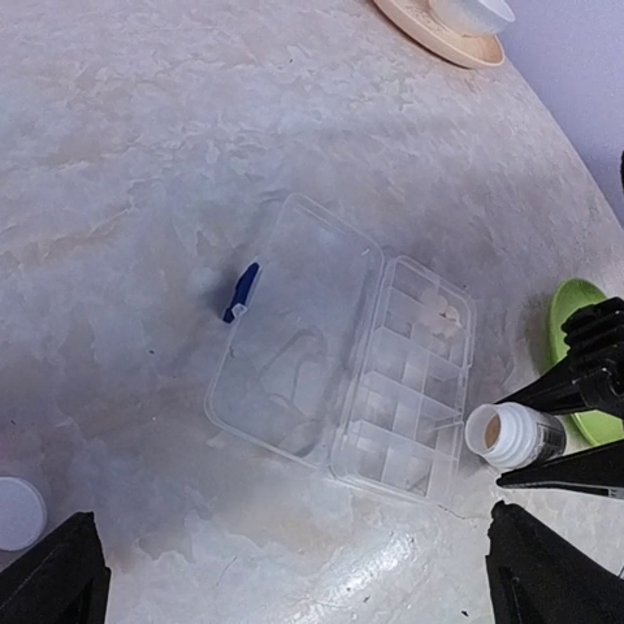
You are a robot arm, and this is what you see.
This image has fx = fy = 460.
From the camera's view, which way would the white cap seen at x=9, y=507 have to be slid to move it toward the gripper, right or left?
Right

To close up the packing gap between the gripper and the white cap seen at x=9, y=507, which direction should the white cap seen at x=9, y=507 be pushed, as seen from the camera, right or left?
Right

